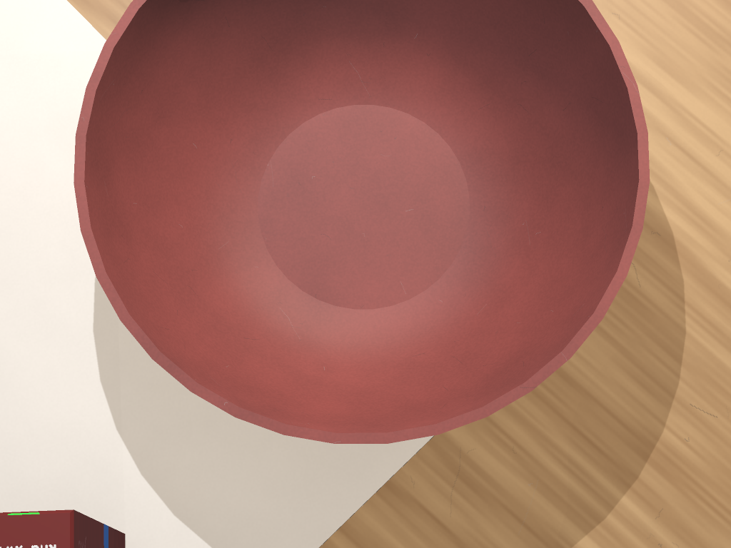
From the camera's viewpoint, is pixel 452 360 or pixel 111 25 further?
pixel 111 25

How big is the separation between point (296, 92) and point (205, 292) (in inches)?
2.86

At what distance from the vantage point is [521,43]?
0.516 metres

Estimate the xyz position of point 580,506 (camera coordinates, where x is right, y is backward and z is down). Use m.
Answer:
(0.065, -0.514, 0.070)

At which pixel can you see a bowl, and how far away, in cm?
(361,202), 53.0 cm

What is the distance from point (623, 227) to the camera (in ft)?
1.573

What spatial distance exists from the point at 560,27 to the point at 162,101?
121mm

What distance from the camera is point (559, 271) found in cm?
50.3

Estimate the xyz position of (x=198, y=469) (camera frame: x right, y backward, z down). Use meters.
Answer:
(-0.051, -0.516, 0.059)

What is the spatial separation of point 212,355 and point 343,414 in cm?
4.2

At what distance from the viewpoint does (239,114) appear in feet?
1.743

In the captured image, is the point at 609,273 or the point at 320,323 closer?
the point at 609,273

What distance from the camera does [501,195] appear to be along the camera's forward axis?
52.8cm

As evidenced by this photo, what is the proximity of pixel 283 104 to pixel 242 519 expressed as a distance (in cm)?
13.0

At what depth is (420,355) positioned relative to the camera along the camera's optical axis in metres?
0.510

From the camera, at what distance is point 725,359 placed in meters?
0.523

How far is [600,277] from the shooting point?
48.1cm
